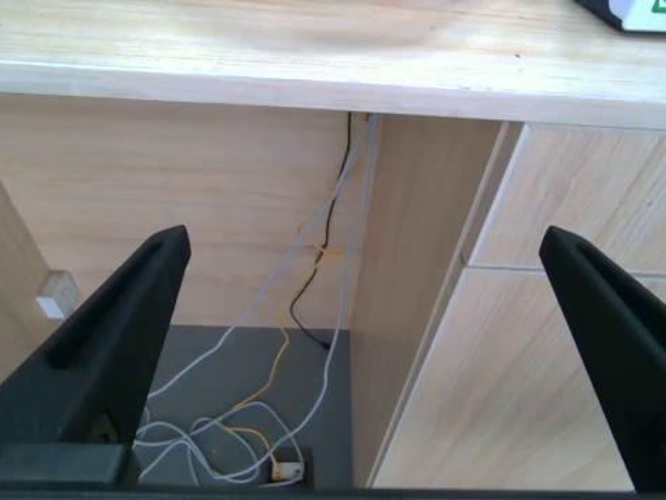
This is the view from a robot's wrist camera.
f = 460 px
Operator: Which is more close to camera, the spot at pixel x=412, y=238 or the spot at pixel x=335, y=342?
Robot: The spot at pixel x=412, y=238.
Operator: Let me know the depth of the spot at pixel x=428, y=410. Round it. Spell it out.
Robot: Fifty-three centimetres.
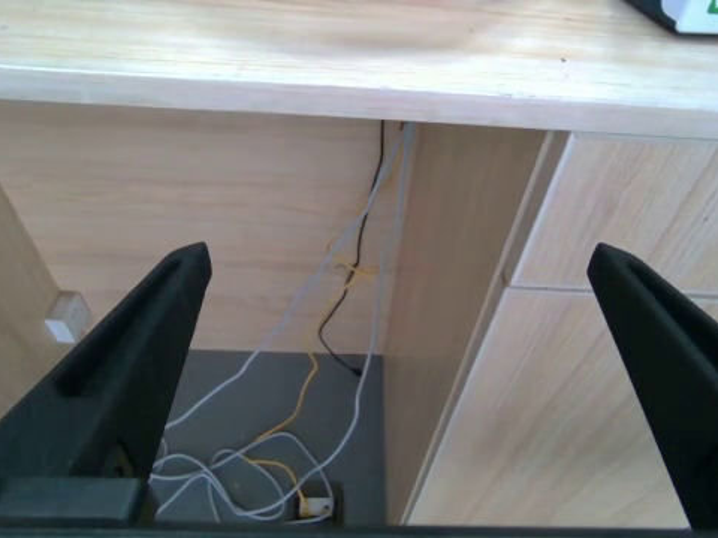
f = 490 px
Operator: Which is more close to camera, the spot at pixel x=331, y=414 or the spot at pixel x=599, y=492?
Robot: The spot at pixel x=599, y=492.
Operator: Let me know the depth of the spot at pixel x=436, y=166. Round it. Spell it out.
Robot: Sixty-four centimetres.
